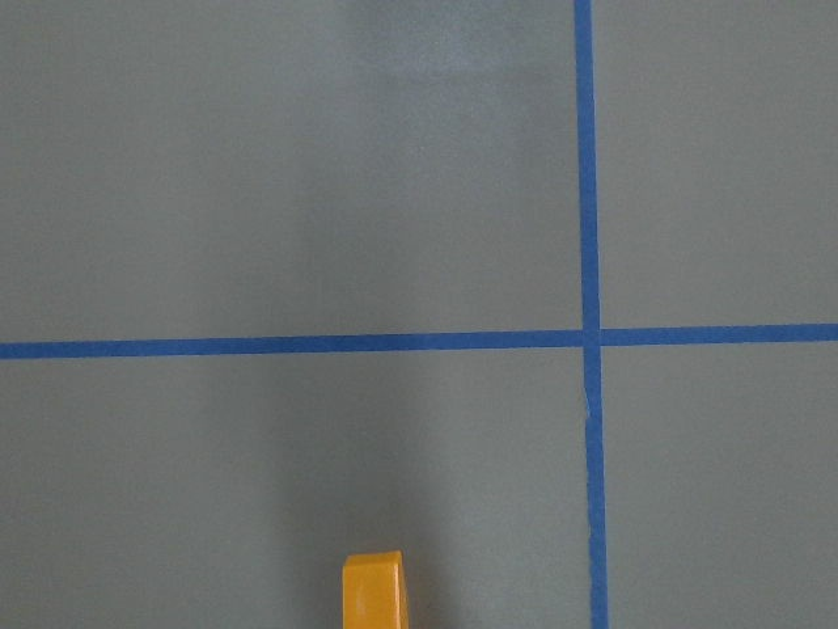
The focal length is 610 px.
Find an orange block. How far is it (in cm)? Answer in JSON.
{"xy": [373, 577], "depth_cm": 33.2}
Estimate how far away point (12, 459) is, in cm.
36.7
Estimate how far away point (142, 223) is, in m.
0.366
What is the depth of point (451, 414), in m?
0.354
